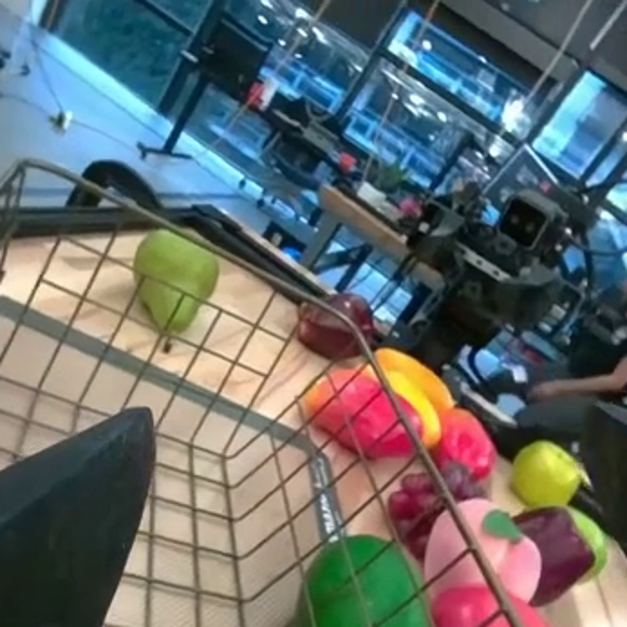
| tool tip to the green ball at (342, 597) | 196 millimeters. |
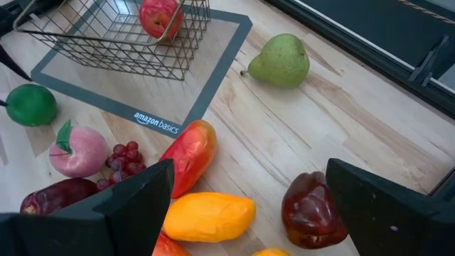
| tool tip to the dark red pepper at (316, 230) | 170 millimeters. |
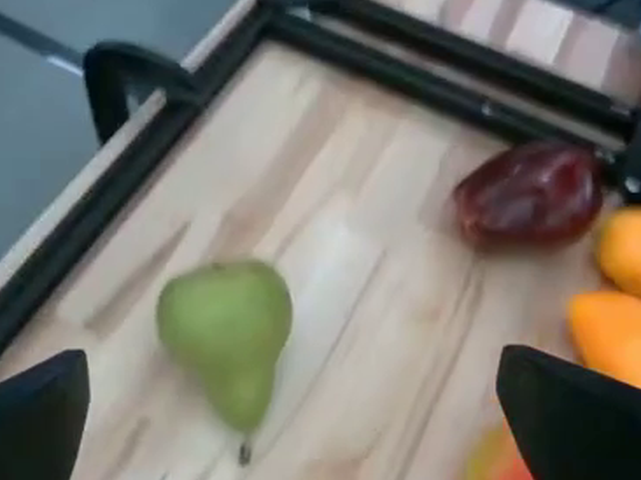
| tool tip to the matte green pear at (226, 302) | 183 millimeters. |
